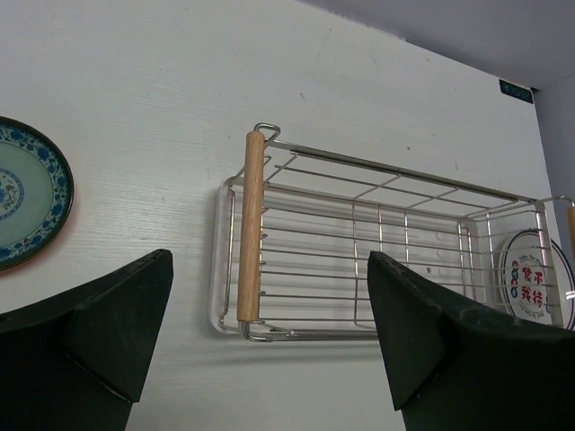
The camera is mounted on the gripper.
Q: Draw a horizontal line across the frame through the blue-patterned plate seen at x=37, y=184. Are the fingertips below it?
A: Yes
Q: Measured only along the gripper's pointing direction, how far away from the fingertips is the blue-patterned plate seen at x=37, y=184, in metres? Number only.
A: 0.165
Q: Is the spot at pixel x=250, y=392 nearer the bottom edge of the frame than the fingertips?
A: Yes
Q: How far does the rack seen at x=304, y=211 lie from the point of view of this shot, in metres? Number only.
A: 0.481
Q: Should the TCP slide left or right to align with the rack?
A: right
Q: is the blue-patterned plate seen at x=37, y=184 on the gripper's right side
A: No
